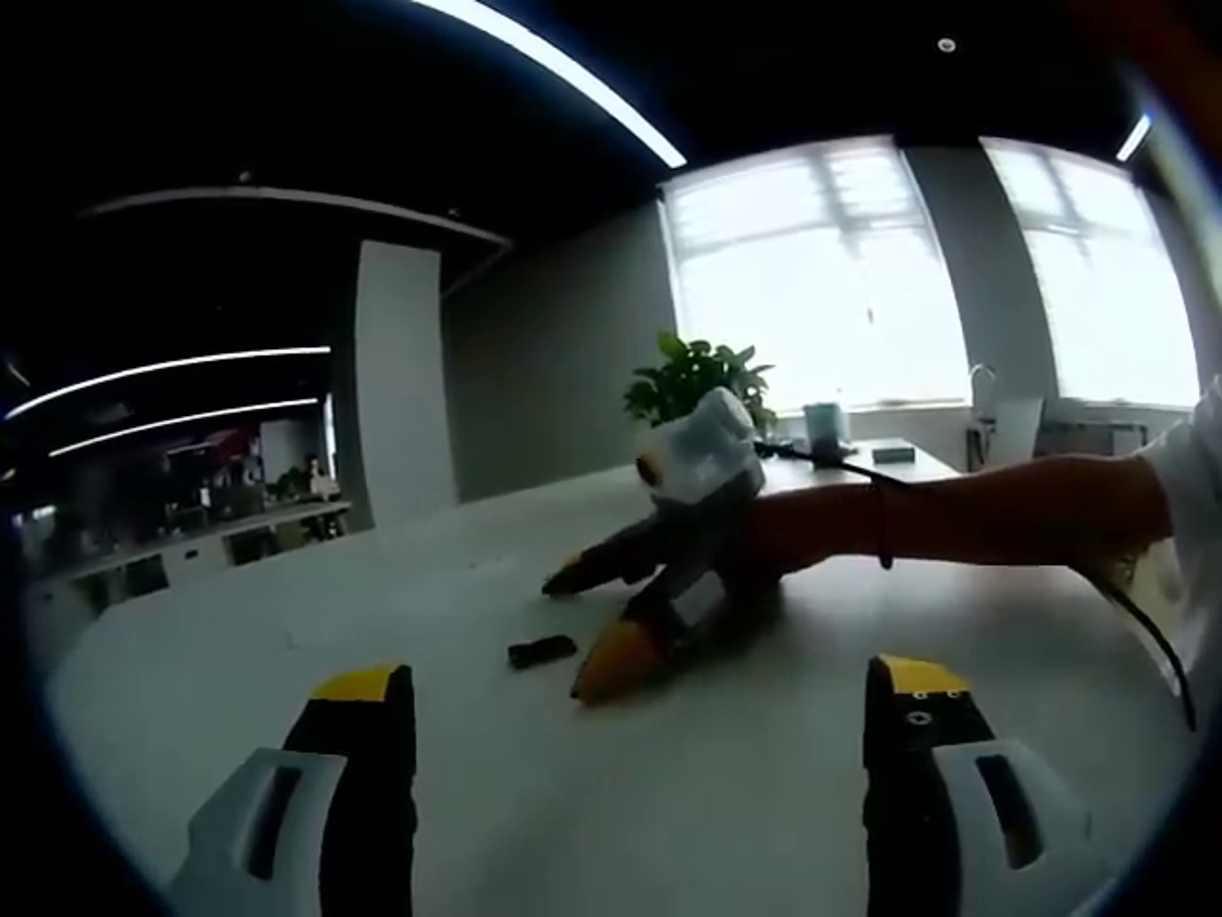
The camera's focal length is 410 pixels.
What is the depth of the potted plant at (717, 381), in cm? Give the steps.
True size ≈ 30.4 cm
Opposite edges: (639, 376), (767, 385)
Apparent size = √((767 - 639)² + (385 - 376)²) = 128 px
Distance = focal length · true size / apparent size = 410 · 30.4 / 128 = 97.4 cm
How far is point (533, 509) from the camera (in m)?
0.845
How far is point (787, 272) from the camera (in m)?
2.042
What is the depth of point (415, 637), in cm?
27.9
